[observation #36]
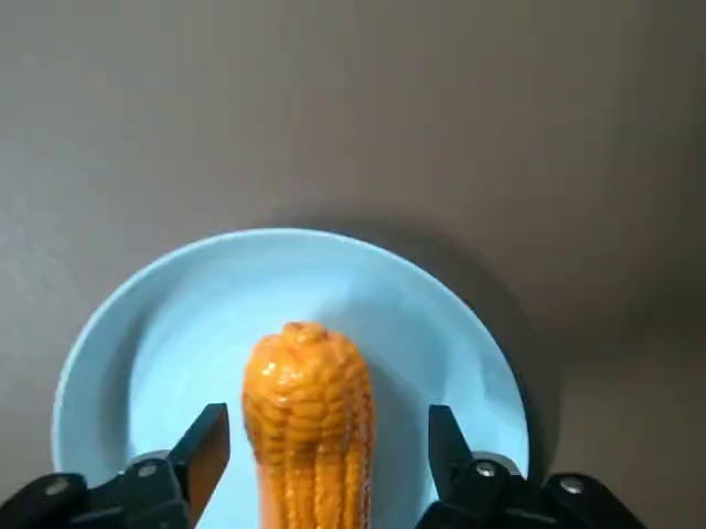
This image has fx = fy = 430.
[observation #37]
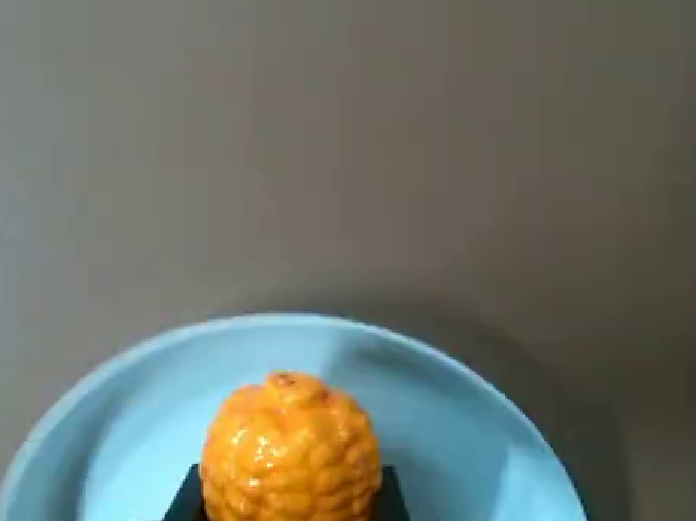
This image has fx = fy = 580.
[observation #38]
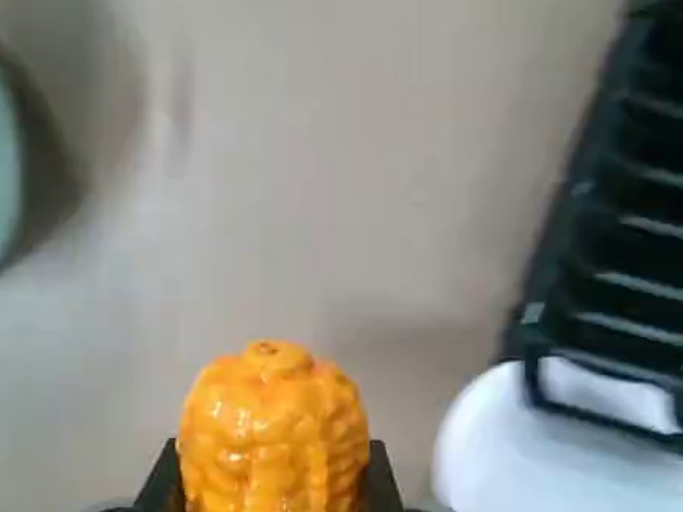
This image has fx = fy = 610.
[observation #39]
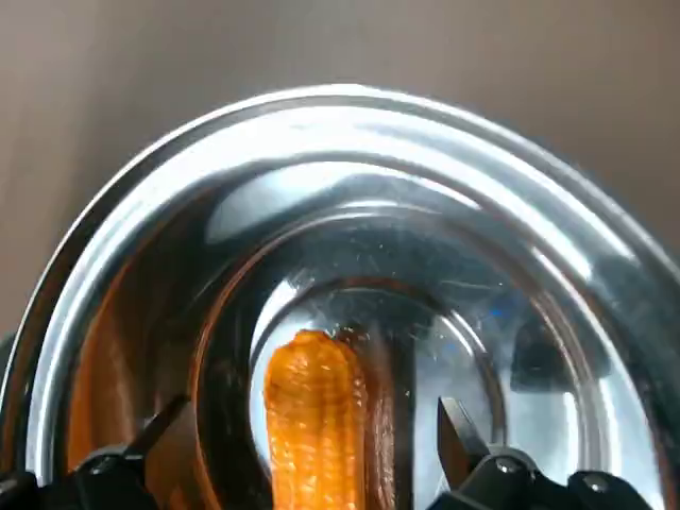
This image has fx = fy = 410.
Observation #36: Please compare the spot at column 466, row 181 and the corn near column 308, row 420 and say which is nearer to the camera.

That would be the corn near column 308, row 420.

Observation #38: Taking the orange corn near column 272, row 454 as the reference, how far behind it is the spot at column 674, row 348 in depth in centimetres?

22.2 cm more distance.

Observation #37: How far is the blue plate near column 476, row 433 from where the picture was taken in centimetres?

Its depth is about 17.7 cm.

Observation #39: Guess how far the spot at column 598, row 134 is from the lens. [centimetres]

The spot at column 598, row 134 sits about 22.0 cm away.

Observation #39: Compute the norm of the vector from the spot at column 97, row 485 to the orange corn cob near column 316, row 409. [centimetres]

Close to 9.0 cm.

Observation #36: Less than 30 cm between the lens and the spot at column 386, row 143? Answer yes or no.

Yes.

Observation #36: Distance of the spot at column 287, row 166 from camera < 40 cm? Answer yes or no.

Yes.

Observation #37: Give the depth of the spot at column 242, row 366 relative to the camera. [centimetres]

Maybe 17.5 cm.

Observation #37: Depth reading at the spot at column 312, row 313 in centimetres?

The spot at column 312, row 313 sits about 17.8 cm away.

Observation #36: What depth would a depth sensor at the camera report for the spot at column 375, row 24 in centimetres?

15.3 cm or so.

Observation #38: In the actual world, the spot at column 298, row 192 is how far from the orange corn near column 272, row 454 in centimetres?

Looks like 27.3 cm.

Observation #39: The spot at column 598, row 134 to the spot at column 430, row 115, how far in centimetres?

Around 14.5 cm, point to point.

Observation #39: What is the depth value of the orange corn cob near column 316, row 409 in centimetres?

Estimated at 16.8 cm.

